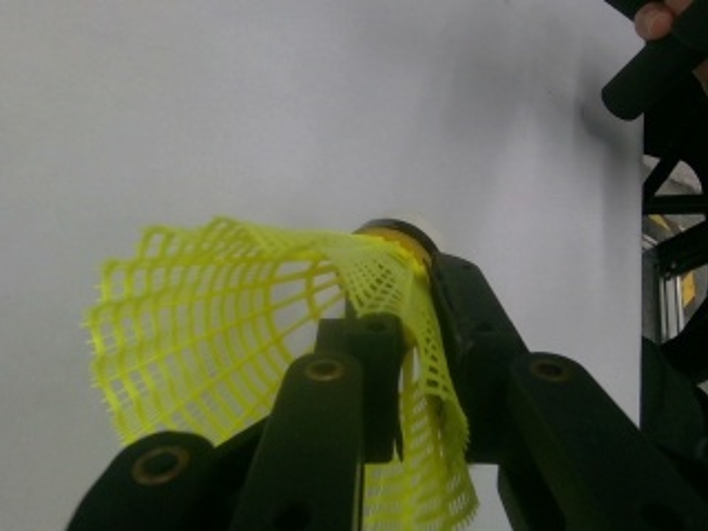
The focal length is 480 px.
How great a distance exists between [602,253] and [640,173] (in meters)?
0.08

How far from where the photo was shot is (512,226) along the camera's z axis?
0.693 feet

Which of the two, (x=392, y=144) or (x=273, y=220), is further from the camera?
(x=392, y=144)

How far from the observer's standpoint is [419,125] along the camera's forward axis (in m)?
0.22

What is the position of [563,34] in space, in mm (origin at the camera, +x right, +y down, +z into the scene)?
(134, -149, 303)

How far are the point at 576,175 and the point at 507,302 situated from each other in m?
0.10

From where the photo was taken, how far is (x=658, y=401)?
1.043 ft

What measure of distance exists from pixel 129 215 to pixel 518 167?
0.568 ft

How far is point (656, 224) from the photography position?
147.6cm

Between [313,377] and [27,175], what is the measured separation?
0.408ft

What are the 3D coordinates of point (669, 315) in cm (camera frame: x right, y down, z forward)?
(85.7, 13.5, 128.0)

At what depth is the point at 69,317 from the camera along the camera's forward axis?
13.0 centimetres

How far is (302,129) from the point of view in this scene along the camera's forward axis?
0.19 m

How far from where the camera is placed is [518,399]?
65 mm

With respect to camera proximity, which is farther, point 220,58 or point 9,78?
point 220,58

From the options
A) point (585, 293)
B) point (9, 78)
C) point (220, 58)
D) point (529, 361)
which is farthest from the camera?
point (585, 293)

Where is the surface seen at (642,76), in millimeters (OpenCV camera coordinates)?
(144, -94, 234)

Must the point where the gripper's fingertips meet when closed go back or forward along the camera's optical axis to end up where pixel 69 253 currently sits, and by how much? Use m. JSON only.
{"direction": "forward", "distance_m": 0.026}

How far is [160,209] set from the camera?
154 millimetres

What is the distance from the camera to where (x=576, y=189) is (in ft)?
0.79

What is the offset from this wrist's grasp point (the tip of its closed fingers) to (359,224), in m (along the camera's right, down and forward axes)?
(-0.010, -0.022, 0.068)

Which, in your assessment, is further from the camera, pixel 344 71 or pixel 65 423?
pixel 344 71

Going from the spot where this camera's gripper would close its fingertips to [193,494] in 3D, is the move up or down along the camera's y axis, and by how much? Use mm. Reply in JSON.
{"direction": "down", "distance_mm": 19}

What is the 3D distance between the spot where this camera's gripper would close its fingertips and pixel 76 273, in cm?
9.4

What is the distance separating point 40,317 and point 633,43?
397mm

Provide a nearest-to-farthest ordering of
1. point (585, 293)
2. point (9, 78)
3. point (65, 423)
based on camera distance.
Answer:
point (65, 423), point (9, 78), point (585, 293)

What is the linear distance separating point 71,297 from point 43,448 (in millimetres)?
39
